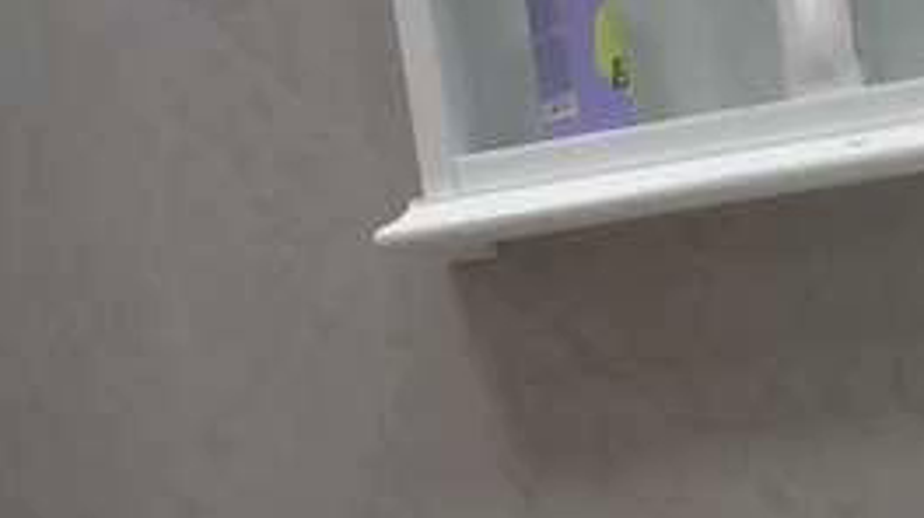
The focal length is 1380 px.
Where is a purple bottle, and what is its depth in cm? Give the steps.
Pixel: (582, 57)
Opposite edges: (529, 16), (612, 4)
Span in pixels = sqrt((612 - 529)^2 + (16 - 4)^2) = 84 px
Real span: about 4.1 cm
Depth = focal length * real span / span in pixels = 1380 * 4.1 / 84 = 67.4 cm
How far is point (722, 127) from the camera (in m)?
0.640
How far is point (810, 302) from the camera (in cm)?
74.0
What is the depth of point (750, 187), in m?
0.628
